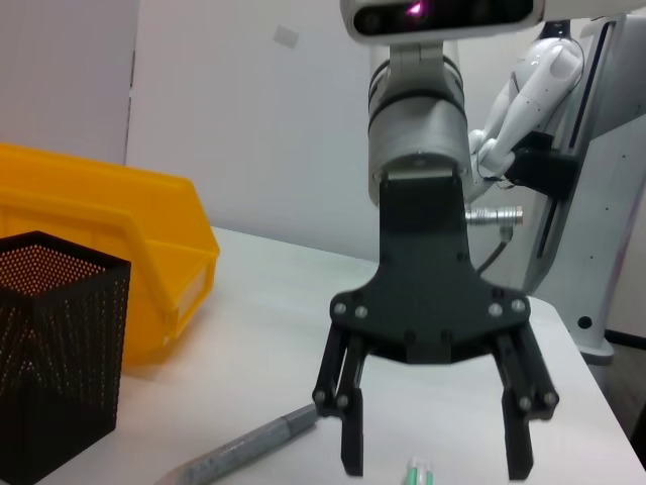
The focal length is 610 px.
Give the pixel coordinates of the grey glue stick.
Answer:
[247, 447]

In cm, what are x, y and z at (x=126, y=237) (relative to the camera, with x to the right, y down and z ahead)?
(-12.6, -0.5, 40.9)

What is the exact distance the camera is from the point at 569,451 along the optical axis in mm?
446

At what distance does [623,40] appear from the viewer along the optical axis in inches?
67.89

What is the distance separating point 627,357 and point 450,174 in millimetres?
2347

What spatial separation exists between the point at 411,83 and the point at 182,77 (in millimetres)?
556

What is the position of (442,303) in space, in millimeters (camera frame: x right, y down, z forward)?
(55, 26, 268)

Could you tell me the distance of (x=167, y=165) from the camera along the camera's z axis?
84.4cm

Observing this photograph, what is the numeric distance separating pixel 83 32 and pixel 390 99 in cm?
49.7

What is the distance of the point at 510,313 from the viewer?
10.29 inches

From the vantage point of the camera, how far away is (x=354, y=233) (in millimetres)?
839

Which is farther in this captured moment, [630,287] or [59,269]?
[630,287]

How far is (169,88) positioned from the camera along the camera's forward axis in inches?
32.14

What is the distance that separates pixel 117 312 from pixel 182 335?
17.1cm

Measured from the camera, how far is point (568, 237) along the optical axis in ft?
6.238

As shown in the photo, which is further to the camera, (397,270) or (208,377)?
(208,377)

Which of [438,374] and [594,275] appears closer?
[438,374]

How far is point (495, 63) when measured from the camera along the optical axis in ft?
7.331
